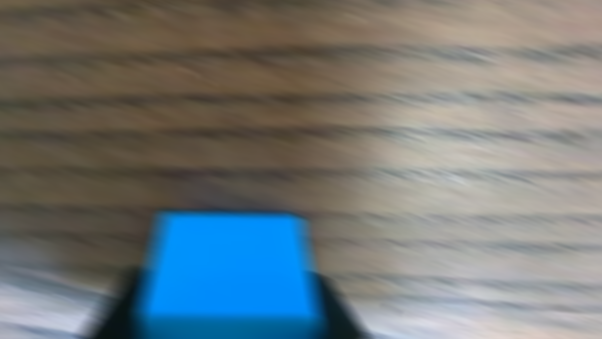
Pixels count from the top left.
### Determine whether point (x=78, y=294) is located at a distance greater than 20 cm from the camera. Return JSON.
{"value": false}

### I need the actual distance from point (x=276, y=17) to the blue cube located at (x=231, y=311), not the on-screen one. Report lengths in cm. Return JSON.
{"value_cm": 4.6}

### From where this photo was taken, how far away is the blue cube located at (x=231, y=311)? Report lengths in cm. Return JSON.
{"value_cm": 7.4}

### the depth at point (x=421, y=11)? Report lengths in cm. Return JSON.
{"value_cm": 8.3}

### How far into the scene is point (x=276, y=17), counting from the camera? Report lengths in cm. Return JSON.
{"value_cm": 8.1}

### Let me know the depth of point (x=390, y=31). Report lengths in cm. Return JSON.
{"value_cm": 8.4}

